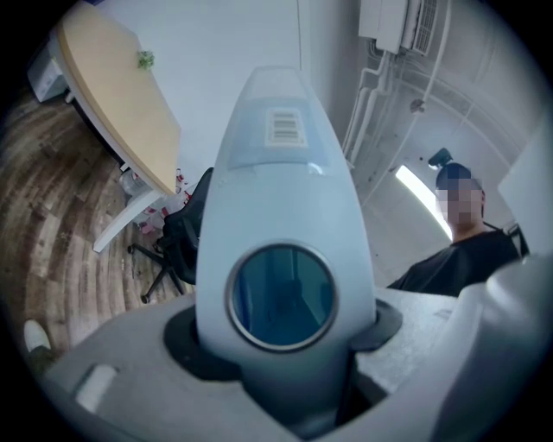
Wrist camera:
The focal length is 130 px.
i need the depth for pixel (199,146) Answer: About 4.4 feet
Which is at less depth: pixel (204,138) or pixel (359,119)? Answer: Pixel (204,138)
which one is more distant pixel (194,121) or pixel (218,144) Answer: Pixel (218,144)
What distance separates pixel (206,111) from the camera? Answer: About 3.5 feet
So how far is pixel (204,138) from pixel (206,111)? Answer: About 1.1 feet
